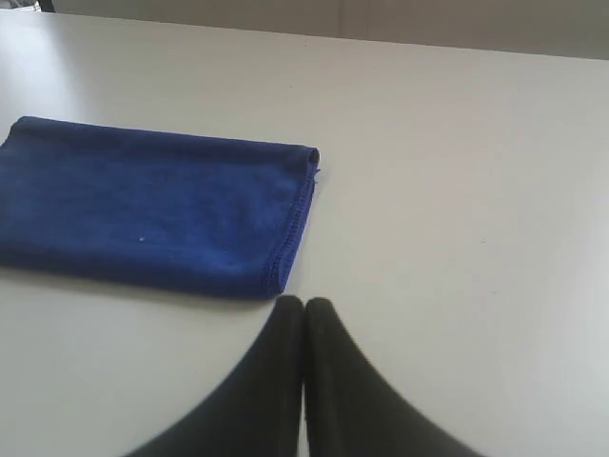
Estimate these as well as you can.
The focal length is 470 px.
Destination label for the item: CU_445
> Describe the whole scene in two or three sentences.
A folded piece of dark fabric lies on a smooth, pale tabletop, towards the left of the view. The rest of the surface is mostly bare. A dark, pointed shape, probably part of the gripper, rises from the bottom edge.
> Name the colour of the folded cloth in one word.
Blue
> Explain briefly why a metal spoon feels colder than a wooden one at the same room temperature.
Metal conducts heat away from your hand faster than wood does.
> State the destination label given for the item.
The destination label is CU_445.
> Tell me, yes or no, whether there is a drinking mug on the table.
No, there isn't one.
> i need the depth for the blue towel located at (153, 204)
382 millimeters
